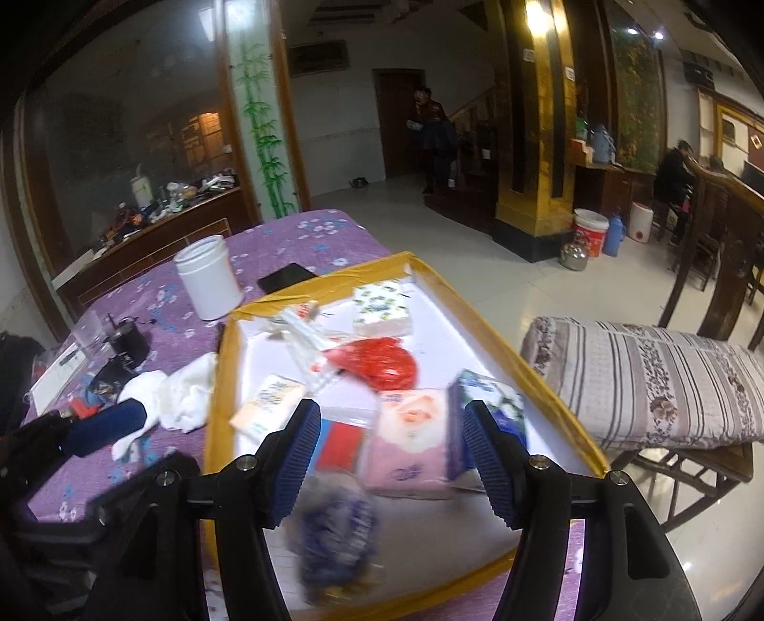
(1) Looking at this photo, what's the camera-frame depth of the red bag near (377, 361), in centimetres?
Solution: around 21.9cm
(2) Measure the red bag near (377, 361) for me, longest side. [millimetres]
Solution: around 64mm
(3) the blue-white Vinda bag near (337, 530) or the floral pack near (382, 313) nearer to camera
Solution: the blue-white Vinda bag
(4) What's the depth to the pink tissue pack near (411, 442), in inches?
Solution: around 6.6in
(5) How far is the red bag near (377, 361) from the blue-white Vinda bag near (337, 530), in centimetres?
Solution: around 12.6cm
